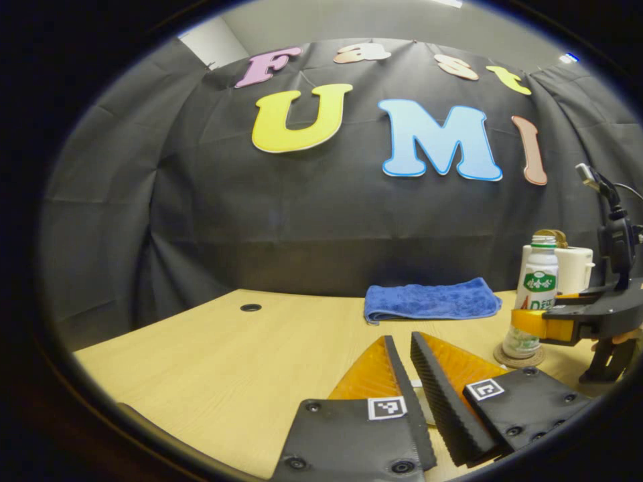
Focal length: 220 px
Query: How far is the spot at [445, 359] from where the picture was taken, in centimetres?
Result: ~8.4 centimetres
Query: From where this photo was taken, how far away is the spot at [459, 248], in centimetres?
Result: ~52.8 centimetres
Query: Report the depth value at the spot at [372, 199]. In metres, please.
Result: ~0.581 metres
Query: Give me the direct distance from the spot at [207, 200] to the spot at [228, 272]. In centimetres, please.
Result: ~29.8 centimetres
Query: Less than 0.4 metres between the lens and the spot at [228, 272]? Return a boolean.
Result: false
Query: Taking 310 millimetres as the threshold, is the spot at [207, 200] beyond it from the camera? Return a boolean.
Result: true
